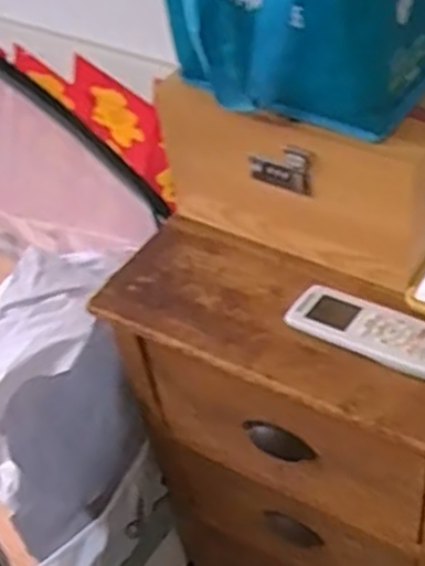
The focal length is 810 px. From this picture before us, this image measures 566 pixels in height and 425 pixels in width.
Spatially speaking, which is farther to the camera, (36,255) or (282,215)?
(36,255)

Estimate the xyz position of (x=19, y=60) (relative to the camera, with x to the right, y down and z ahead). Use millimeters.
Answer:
(-236, -275, 1064)

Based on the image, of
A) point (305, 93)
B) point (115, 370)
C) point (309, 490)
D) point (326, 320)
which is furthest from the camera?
point (115, 370)

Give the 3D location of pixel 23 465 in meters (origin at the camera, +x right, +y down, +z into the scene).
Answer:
(-0.211, 0.207, 0.937)

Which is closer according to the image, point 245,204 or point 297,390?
point 297,390

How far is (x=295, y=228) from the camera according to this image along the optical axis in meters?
0.790

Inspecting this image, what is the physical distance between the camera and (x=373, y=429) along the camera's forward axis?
0.647 metres

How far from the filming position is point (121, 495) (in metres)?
0.901

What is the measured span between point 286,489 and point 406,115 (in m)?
0.406

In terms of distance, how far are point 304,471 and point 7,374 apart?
41.5 centimetres

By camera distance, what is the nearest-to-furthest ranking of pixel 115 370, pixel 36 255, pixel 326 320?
pixel 326 320 → pixel 115 370 → pixel 36 255

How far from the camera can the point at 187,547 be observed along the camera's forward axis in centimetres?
118.3

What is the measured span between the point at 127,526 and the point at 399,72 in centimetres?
57.0

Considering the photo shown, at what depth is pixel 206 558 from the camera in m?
1.165

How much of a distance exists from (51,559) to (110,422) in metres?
0.160

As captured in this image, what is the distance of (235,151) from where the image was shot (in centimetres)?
74.8

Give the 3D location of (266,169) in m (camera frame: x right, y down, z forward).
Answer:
(0.050, -0.102, 0.739)

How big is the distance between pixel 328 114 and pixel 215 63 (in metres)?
0.116

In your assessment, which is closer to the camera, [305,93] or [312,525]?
[305,93]

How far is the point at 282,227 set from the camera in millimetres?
792

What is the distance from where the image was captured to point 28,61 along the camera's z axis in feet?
3.483

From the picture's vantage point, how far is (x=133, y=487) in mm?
911

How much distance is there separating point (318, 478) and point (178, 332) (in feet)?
0.695
